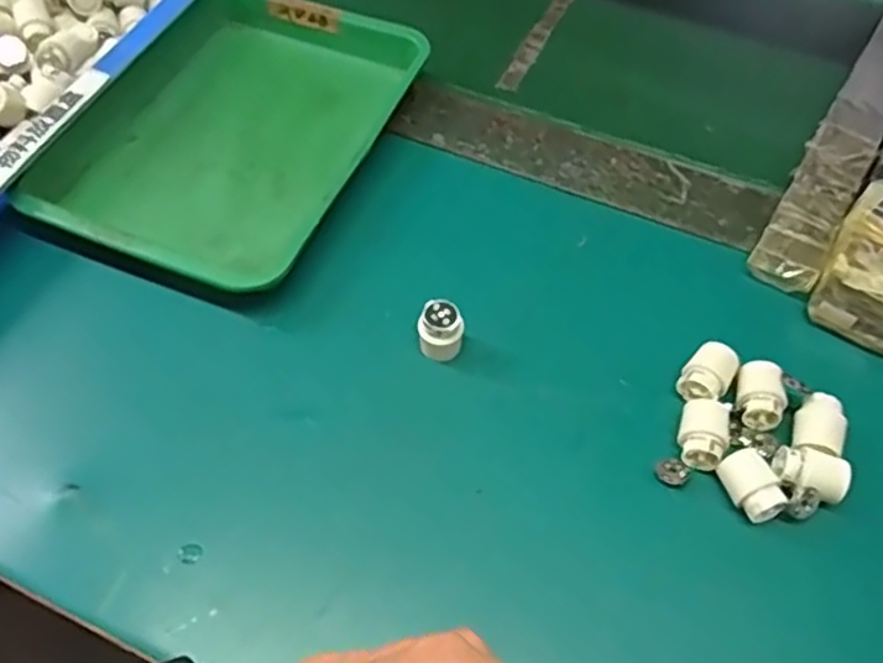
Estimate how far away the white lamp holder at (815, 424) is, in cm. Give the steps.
Edge pixels: (819, 391), (819, 450)
Actual span ≈ 2.7 cm
Span in the image = 450 − 391 = 59 px
Focal length ≈ 760 px
Depth = focal length × actual span / span in the image = 760 × 2.7 / 59 = 34.8 cm
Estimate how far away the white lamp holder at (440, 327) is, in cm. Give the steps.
Edge pixels: (441, 298), (441, 362)
Actual span ≈ 3.1 cm
Span in the image = 362 − 298 = 64 px
Depth = focal length × actual span / span in the image = 760 × 3.1 / 64 = 36.8 cm
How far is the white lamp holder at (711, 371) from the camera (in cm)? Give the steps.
Edge pixels: (680, 371), (737, 371)
Actual span ≈ 2.7 cm
Span in the image = 737 − 680 = 57 px
Depth = focal length × actual span / span in the image = 760 × 2.7 / 57 = 36.0 cm
